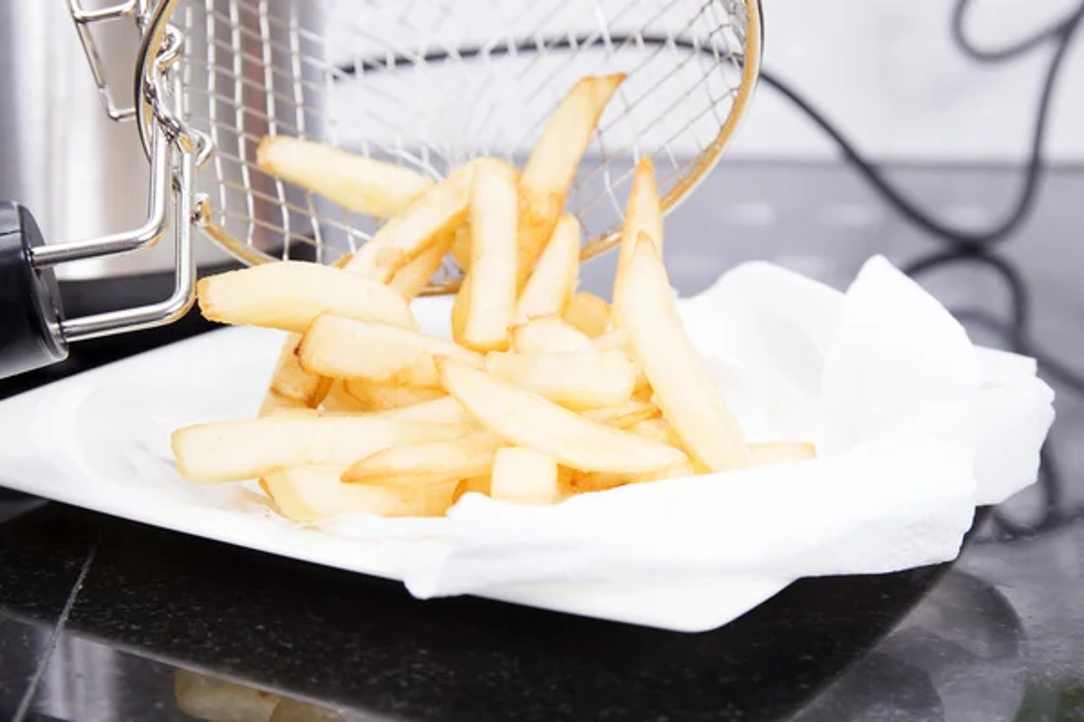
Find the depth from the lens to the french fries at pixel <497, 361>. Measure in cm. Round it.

Roughly 55 cm.

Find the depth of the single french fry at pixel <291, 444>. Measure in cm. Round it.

Roughly 52 cm.

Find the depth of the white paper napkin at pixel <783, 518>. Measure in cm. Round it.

Roughly 47 cm.

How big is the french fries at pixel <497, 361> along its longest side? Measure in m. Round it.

Roughly 0.17 m.

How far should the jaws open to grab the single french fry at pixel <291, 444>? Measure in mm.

Roughly 12 mm.

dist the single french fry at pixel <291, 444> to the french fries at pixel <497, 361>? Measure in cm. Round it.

Roughly 6 cm.

